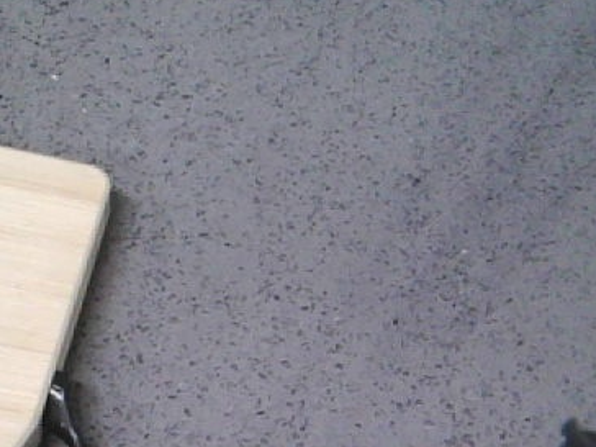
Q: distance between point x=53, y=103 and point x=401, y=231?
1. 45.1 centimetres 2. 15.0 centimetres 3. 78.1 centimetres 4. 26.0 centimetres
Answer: 2
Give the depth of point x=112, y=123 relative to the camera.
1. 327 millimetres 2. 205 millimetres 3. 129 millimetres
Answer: 1
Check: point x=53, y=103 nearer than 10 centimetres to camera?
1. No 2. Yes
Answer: 1
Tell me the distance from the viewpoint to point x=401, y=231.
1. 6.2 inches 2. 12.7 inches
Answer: 2
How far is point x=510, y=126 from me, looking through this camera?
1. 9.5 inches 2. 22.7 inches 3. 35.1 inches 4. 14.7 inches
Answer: 4
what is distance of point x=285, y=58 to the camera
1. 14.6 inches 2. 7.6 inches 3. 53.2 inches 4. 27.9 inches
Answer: 1
